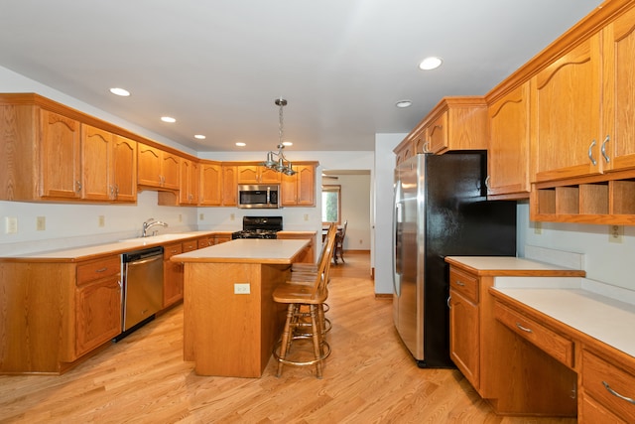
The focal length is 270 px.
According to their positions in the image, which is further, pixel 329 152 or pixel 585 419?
pixel 329 152

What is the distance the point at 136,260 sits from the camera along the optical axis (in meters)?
2.69

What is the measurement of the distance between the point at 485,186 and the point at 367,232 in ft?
19.7

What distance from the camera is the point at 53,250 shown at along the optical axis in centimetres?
238

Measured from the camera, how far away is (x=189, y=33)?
5.57ft

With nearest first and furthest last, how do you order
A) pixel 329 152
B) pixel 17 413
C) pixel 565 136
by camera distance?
pixel 565 136 < pixel 17 413 < pixel 329 152

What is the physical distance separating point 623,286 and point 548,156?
79 cm

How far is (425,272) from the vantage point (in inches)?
83.9

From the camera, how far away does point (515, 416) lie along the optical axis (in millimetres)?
1683

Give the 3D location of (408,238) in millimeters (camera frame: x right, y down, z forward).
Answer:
(783, 231, 2338)

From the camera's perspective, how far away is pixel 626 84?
1069mm

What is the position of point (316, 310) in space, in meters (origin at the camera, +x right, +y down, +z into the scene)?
(-0.01, 0.82, 2.26)

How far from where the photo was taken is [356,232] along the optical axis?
8031 millimetres

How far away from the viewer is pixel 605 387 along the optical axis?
972 millimetres

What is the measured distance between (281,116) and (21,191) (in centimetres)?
231

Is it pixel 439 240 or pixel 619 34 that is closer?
pixel 619 34

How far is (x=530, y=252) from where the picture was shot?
205 centimetres

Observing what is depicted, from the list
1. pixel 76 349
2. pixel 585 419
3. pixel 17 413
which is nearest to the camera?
pixel 585 419

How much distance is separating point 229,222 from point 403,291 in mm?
3578

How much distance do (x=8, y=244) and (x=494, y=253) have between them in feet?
12.5

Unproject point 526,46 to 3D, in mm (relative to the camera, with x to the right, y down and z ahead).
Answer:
(1411, -1120, 1831)

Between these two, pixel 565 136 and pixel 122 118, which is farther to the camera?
pixel 122 118

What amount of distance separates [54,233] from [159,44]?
2.00 metres
